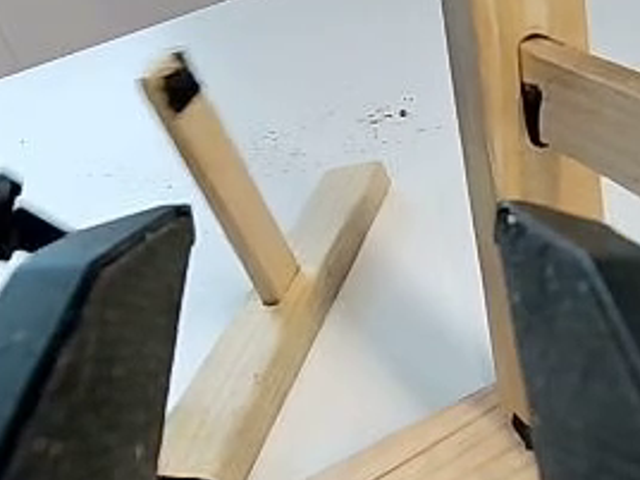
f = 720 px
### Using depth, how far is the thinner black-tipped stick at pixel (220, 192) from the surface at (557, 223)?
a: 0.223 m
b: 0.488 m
a

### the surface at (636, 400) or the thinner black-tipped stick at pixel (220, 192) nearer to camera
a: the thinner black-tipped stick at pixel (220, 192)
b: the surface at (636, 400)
b

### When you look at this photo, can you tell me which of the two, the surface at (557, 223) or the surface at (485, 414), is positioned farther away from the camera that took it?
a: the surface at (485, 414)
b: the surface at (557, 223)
a

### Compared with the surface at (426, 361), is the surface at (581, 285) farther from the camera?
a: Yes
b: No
b

